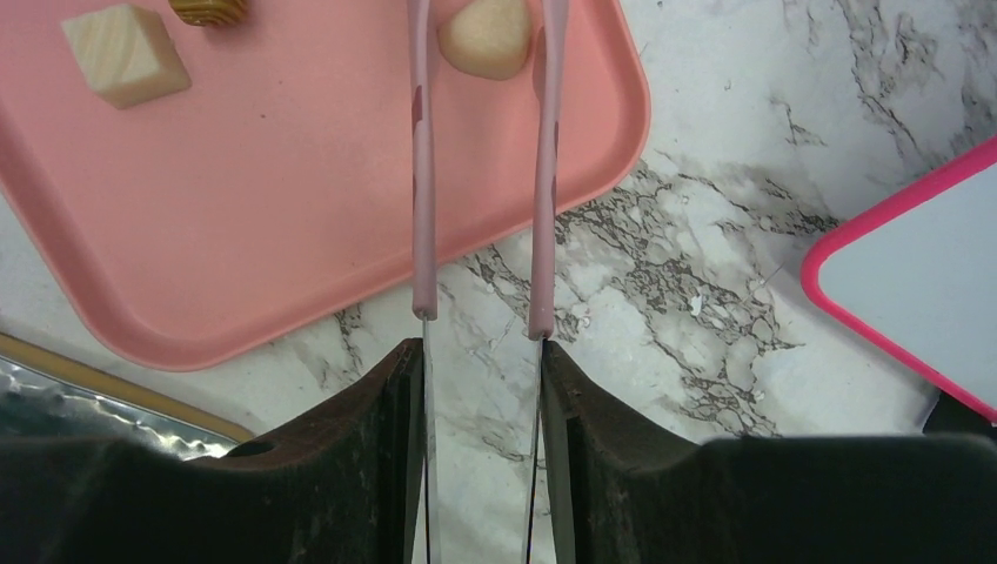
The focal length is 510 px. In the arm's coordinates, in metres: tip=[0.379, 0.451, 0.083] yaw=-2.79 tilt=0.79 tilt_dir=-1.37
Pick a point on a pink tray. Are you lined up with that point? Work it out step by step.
Pink tray: pixel (213, 202)
Where the gripper would land if lowered straight down: (466, 317)
Gap right in the picture ≈ -0.093 m
Gap up in the picture ≈ 0.046 m
Picture right, in the arm's axes = (cos(yaw), sin(yaw)) = (cos(-2.79), sin(-2.79)) = (-0.939, -0.344)
Picture up, in the arm's axes = (-sin(yaw), cos(yaw)) = (0.344, -0.939)
Move = gap right · picture right + gap up · picture up = -0.093 · (-0.939, -0.344) + 0.046 · (0.344, -0.939) = (0.103, -0.011) m
Goal = tip + move = (0.379, 0.451) + (0.103, -0.011) = (0.482, 0.440) m
Length of the move = √(0.103² + (-0.011)²) = 0.104 m
Lined up (within 0.02 m)? 0.104 ≥ 0.02, so no
